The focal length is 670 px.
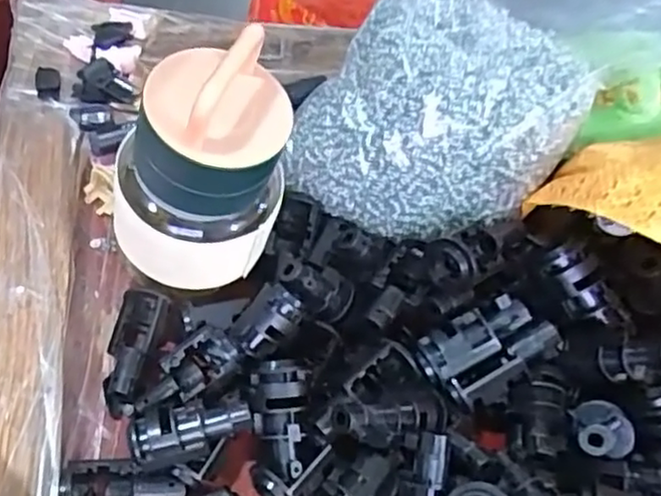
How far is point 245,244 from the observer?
29.9 cm

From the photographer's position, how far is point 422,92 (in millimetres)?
320

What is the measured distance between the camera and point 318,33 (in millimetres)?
414

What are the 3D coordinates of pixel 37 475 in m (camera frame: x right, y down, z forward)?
(-0.126, 0.098, 0.264)

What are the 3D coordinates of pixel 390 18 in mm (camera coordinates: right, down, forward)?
(25, -108, 339)

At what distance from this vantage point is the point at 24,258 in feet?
1.012

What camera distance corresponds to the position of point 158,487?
0.273 meters

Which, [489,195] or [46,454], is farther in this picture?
[489,195]

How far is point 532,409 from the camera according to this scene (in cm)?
32.0

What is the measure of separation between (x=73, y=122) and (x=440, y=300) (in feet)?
0.708

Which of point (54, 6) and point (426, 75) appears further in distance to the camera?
point (54, 6)

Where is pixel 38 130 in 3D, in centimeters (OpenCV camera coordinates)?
(-16.0, -6.5, 34.9)

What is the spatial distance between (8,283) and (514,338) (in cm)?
23.8

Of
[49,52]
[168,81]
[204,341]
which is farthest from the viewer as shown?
[49,52]

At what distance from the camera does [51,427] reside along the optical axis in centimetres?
27.6

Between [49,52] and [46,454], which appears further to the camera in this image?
[49,52]

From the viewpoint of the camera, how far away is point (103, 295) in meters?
0.328

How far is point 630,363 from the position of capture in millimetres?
321

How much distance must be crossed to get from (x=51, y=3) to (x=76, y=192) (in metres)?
0.133

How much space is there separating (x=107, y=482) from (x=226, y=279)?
108mm

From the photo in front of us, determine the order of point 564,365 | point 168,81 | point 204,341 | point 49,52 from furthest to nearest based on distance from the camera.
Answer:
point 49,52
point 564,365
point 204,341
point 168,81

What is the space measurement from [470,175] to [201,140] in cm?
13.5

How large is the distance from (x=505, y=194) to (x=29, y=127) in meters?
0.248
